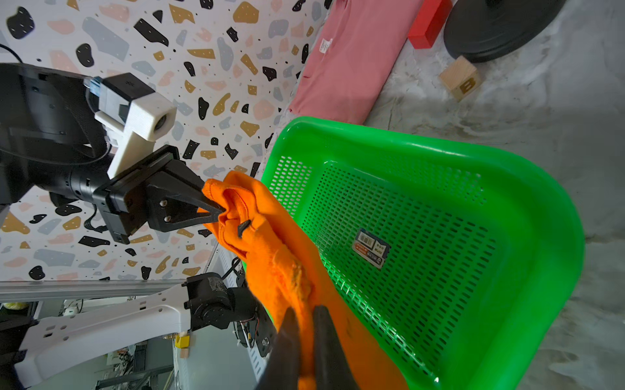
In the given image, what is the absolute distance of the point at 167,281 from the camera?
72.2 cm

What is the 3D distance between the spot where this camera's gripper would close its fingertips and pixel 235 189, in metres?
0.141

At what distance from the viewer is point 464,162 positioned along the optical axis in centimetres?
17.7

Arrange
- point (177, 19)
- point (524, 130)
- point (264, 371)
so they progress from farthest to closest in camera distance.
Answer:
1. point (177, 19)
2. point (524, 130)
3. point (264, 371)

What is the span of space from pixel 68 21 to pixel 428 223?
0.682m

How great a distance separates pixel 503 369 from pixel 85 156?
15.11 inches

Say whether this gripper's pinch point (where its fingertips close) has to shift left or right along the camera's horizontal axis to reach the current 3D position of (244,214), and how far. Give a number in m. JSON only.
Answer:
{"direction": "left", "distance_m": 0.061}

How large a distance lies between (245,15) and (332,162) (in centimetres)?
40.6

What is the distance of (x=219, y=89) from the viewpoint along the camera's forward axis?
0.562 metres

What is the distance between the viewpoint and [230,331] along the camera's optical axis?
0.558m

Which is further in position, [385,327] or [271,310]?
[385,327]

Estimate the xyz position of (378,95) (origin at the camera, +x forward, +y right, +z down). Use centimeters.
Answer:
(36.8, 11.8, -15.4)

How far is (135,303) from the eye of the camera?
1.188ft

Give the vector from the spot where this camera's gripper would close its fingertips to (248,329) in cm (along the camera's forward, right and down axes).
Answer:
(39.3, -13.4, 23.2)

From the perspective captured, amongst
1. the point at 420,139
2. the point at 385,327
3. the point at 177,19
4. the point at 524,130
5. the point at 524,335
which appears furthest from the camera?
the point at 177,19

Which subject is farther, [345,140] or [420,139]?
[345,140]

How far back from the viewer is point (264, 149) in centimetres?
68.9

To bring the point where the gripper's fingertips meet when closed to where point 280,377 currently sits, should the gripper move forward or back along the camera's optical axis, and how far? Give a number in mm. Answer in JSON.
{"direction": "back", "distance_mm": 36}

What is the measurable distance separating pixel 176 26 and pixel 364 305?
0.627 m

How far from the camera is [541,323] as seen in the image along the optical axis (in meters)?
0.127

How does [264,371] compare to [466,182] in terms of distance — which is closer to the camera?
[264,371]

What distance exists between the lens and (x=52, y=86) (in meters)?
0.192

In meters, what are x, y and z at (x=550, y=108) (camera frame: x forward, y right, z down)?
(0.215, 0.239, -0.078)

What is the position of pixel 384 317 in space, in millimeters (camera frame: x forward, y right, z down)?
(283, 99, 150)

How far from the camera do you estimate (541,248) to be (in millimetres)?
136

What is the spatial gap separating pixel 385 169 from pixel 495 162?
15.3cm

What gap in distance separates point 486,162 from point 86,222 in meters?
0.793
